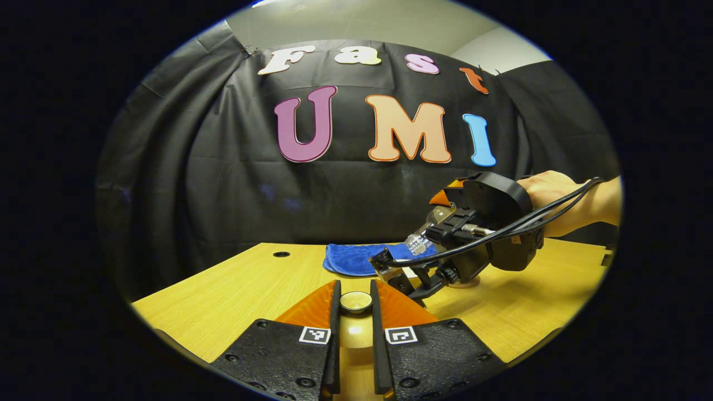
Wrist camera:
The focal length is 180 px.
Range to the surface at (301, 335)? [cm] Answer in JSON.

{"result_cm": 6}

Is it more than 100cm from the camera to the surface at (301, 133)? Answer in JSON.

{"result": false}

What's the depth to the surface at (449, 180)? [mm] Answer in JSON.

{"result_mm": 617}

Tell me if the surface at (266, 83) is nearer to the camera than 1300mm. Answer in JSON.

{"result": true}

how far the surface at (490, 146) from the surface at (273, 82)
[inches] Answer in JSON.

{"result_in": 40}

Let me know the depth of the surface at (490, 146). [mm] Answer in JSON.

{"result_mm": 620}

